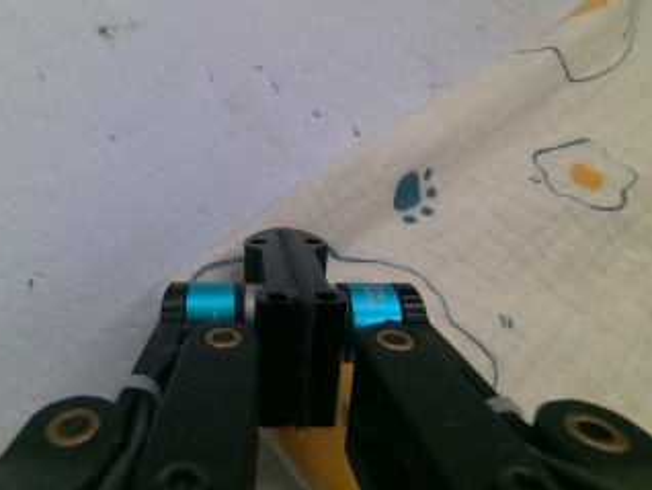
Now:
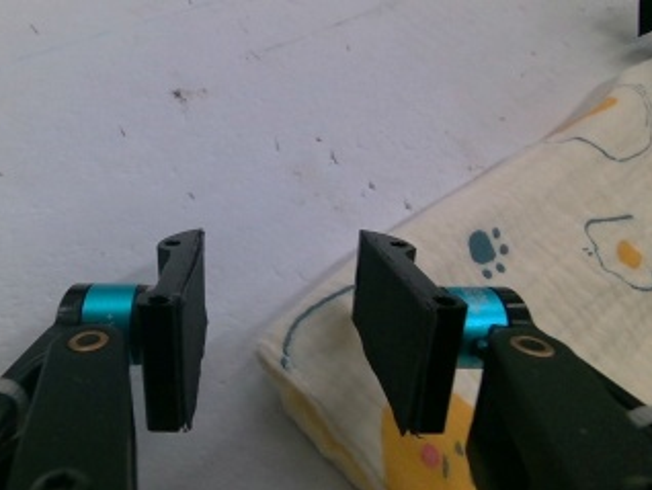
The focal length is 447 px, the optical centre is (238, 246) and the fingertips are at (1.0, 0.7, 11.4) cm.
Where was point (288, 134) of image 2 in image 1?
[224, 64]
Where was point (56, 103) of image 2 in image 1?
out of view
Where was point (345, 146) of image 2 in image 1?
[289, 73]
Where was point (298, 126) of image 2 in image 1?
[236, 54]
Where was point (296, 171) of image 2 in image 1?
[230, 103]
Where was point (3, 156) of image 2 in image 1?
out of view
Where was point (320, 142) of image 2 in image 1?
[261, 70]
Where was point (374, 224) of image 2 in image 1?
[315, 155]
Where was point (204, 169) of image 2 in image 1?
[127, 108]
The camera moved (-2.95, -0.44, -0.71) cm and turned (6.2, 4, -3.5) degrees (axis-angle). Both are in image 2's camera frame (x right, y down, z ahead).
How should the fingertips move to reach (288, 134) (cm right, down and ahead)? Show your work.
Same point in image 1: (224, 64)
Lens distortion: small
Without the rotation = (224, 64) rotated by (-6.2, -4, 3.5) degrees = (203, 116)
Disparity in x = 203 - 288 = -85 px
Pixels from centre = 203 - 238 = -35 px
Depth = (focal length × move right - pixels from centre × move ahead) / disparity = (447 × (-2.95) - (-35) × (-0.71)) / (-85) = (-1318.65 - 24.85) / (-85) = -1343.5 / (-85) = 15.8 cm
Right of the camera = (x - centre x) × depth / focal length = (288 - 238) × 15.8 / 447 = 1.8 cm
Down from the camera = (y - centre y) × depth / focal length = (134 - 246) × 15.8 / 447 = -4.0 cm
From the fingertips = (right, down, depth) - fingertips = (1.8, -4.0, 15.8) - (1.0, 0.7, 11.4) = (0.8, -4.7, 4.4) cm
Would closing now pinch that exact spot? no
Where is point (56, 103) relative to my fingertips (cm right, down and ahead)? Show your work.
Same point in image 1: out of view, so can't triangulate
Depth ≈ 14.3 cm
Right of the camera = (x - centre x) × depth / focal length = (56 - 238) × 14.3 / 447 = -5.8 cm
Down from the camera = (y - centre y) × depth / focal length = (103 - 246) × 14.3 / 447 = -4.6 cm
From the fingertips = (right, down, depth) - fingertips = (-5.8, -4.6, 14.3) - (1.0, 0.7, 11.4) = (-6.8, -5.3, 2.9) cm
Would closing now pinch that exact spot? no
